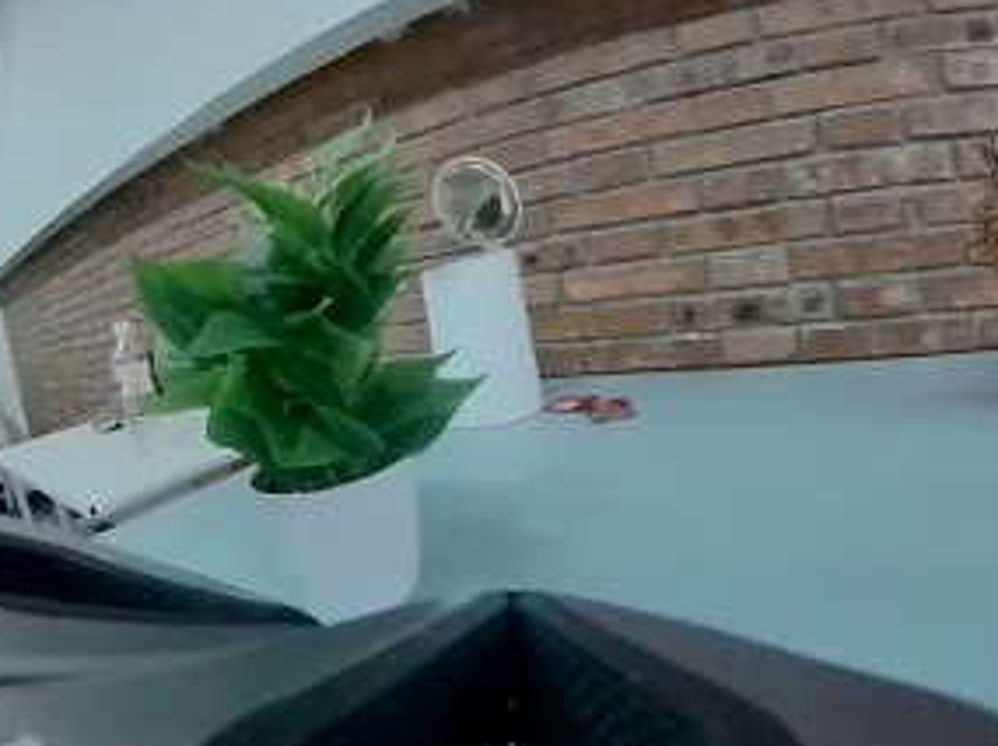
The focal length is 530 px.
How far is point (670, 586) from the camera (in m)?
0.285
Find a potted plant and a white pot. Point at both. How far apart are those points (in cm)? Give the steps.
Potted plant: pixel (271, 334), depth ~ 24.5 cm
White pot: pixel (348, 548), depth ~ 28.0 cm
Offset across the image ~ 12.3 cm
Depth offset = 28.0 - 24.5 = 3.5 cm
Distance = sqrt(offset across the image**2 + depth offset**2) = sqrt(12.3**2 + 3.5**2) = 12.8 cm
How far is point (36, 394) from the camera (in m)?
2.301
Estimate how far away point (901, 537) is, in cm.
27.0
